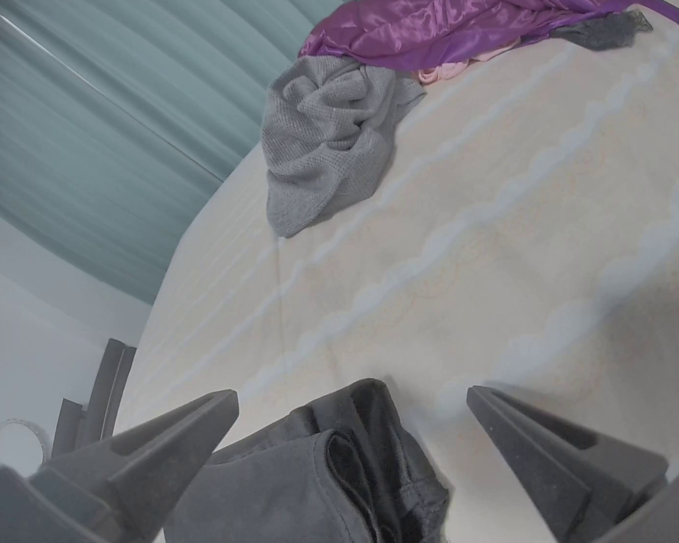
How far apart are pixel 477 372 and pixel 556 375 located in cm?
3.3

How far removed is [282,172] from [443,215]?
0.518 feet

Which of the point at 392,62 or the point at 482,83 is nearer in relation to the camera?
the point at 482,83

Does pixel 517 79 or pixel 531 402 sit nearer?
pixel 531 402

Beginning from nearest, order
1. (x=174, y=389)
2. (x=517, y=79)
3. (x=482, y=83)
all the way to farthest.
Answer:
(x=517, y=79)
(x=482, y=83)
(x=174, y=389)

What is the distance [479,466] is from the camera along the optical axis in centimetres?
7.6

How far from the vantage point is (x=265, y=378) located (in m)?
0.19

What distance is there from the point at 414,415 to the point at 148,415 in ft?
1.76

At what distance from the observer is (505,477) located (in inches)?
2.66

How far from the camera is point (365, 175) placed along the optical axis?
0.20 m

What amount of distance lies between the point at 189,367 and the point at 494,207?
403 mm

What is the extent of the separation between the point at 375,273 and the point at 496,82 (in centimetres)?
20.7

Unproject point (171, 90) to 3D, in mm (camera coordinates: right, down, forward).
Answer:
(-905, -963, 1010)

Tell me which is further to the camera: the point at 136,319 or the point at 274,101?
the point at 136,319

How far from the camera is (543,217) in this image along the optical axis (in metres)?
0.10

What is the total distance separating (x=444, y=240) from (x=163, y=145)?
170.6cm

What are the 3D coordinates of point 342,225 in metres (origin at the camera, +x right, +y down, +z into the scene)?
(0.003, -0.040, 0.218)

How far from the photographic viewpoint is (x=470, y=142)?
160 millimetres

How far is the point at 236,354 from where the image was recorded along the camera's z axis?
0.794ft

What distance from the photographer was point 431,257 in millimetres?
140

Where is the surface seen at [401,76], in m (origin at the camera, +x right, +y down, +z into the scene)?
(0.070, -0.226, 0.242)

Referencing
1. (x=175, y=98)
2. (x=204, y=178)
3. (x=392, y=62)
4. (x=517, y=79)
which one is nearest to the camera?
(x=517, y=79)

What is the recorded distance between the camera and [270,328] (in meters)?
0.22
